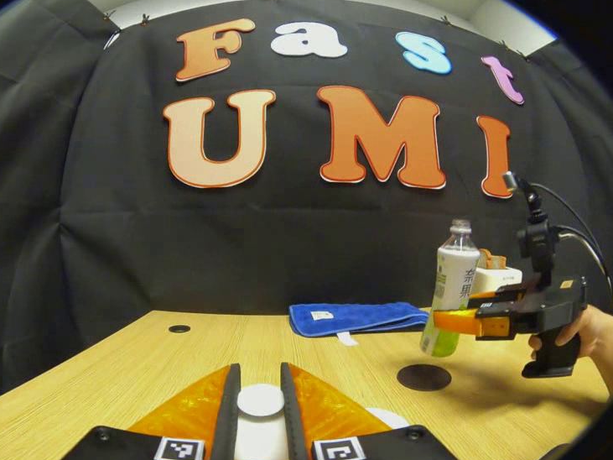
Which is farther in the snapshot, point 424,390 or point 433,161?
point 433,161

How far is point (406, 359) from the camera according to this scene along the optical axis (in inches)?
17.04

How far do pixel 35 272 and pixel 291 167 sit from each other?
721 millimetres

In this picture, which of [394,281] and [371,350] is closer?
[371,350]

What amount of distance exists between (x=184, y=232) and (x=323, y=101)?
1.763 ft

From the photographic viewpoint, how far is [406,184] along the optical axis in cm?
66.3

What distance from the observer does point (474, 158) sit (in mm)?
649

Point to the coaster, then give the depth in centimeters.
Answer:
(423,377), 35.6 centimeters

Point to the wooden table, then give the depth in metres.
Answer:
(98,383), 0.244 metres

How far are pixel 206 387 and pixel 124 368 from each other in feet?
1.24

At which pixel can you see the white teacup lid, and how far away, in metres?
[262,441], 0.071 metres

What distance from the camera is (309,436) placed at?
0.07 metres

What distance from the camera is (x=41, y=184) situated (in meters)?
0.41

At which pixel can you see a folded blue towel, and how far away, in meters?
(357, 317), 0.627 meters

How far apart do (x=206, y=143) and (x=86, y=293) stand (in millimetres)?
578

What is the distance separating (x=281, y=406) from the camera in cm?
9.3

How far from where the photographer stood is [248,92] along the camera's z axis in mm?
620

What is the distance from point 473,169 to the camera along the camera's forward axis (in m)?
0.65

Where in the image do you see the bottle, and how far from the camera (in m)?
(457, 286), 0.290 m

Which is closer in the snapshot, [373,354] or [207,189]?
[373,354]

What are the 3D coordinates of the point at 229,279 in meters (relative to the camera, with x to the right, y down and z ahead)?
(-0.198, 0.144, 0.662)

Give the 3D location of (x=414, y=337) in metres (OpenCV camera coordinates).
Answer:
(0.259, 0.268, 0.535)
